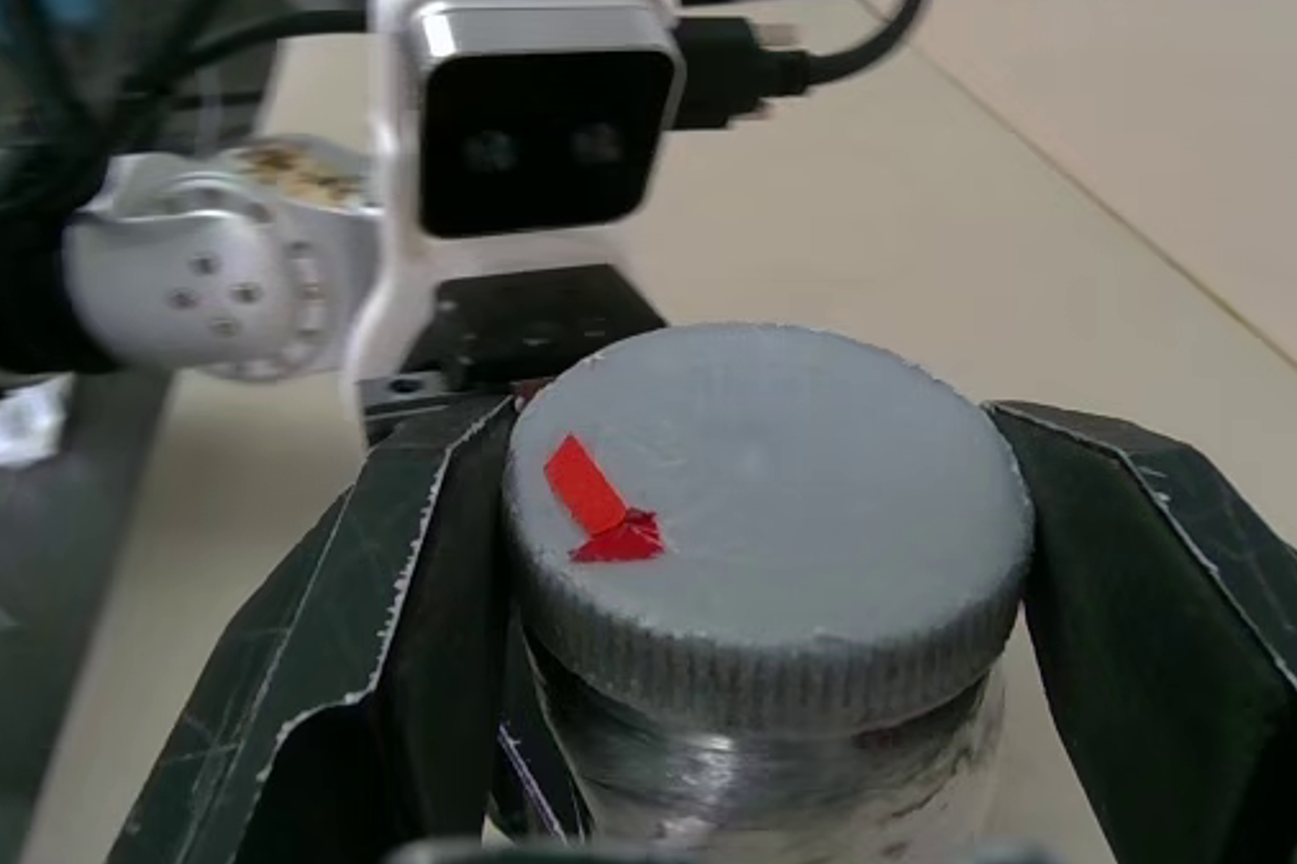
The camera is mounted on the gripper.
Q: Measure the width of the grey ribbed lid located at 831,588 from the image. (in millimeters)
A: 43
